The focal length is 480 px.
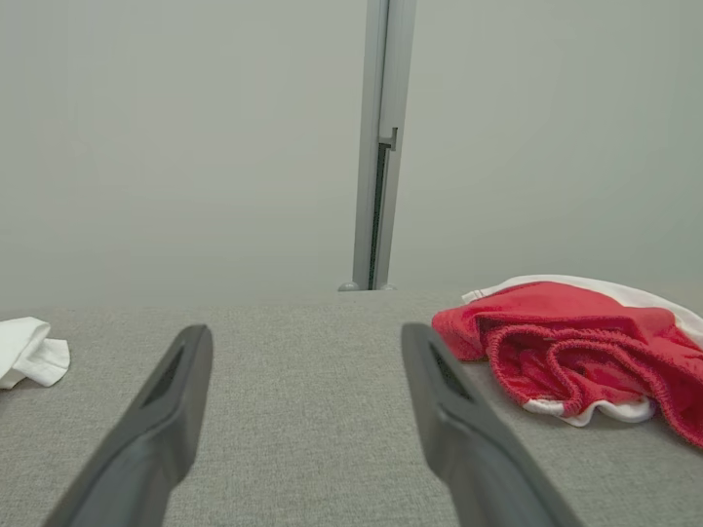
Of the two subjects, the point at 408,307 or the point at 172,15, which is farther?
the point at 172,15

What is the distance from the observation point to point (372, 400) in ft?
1.045

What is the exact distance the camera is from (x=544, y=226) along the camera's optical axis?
0.867 metres

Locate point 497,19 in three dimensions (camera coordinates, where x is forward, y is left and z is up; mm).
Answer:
(736, -213, 357)

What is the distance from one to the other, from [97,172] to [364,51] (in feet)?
1.452

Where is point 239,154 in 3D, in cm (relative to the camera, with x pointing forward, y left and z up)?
(74.9, 17.6, 17.1)

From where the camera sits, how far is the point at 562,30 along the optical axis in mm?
755

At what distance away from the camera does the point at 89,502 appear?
5.9 centimetres

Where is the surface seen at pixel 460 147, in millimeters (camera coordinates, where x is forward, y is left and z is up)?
(795, -174, 186)

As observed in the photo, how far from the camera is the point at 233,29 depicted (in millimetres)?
688

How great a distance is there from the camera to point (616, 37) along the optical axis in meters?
0.769

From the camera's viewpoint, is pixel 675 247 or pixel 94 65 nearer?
pixel 94 65

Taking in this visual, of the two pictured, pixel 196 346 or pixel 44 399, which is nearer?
pixel 196 346

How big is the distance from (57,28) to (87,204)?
245 millimetres

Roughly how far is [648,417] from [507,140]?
0.575 metres

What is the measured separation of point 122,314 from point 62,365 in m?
0.106

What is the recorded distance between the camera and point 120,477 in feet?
0.209

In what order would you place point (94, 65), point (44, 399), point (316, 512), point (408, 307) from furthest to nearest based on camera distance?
point (94, 65)
point (408, 307)
point (44, 399)
point (316, 512)

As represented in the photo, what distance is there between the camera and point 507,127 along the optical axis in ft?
2.608

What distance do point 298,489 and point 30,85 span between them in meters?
0.700

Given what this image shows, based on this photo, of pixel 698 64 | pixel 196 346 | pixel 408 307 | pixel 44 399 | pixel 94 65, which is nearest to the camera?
pixel 196 346

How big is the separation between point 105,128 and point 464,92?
54.4cm

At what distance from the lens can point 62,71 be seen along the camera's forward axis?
0.658m
